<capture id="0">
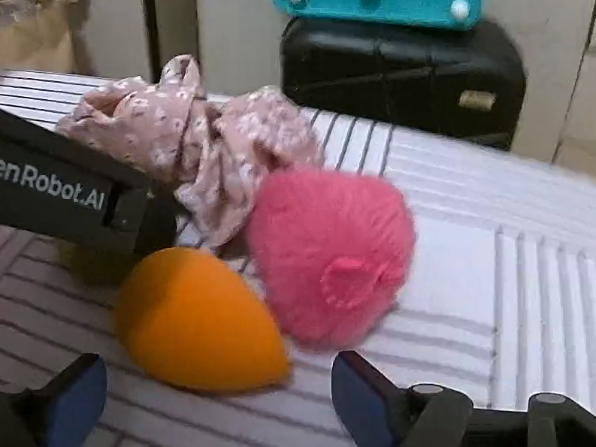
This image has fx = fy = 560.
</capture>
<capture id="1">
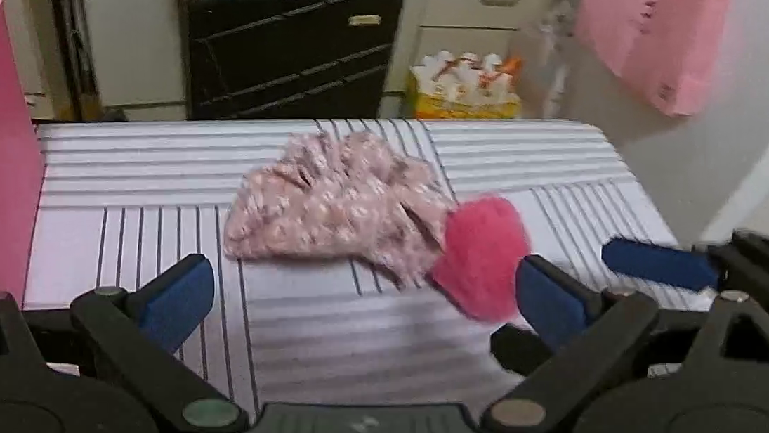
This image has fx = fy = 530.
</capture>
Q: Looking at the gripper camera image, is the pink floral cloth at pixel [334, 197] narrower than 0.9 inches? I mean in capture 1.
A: No.
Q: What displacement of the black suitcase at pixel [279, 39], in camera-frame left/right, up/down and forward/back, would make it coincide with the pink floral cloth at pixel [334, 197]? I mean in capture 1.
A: Right by 4.4 inches / down by 6.8 inches / back by 22.1 inches.
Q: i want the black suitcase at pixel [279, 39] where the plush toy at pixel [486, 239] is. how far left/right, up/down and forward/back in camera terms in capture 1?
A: Right by 7.1 inches / down by 7.7 inches / back by 21.3 inches.
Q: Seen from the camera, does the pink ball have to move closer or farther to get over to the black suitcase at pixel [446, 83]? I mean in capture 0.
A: Farther.
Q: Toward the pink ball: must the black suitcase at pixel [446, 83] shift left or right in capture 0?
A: Left.
